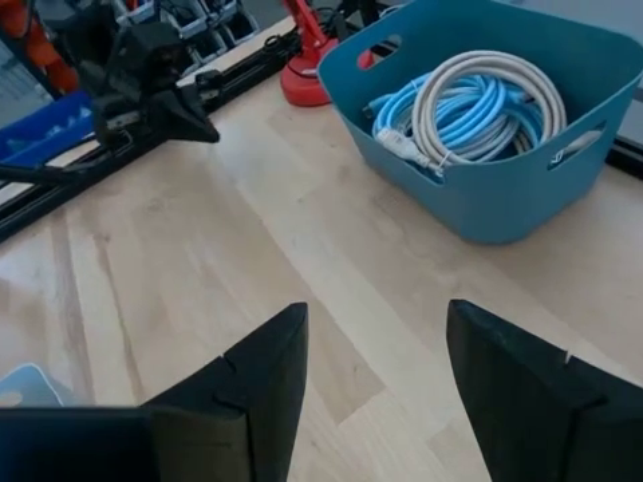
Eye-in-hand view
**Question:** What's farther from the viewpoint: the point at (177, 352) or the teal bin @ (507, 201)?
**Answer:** The point at (177, 352)

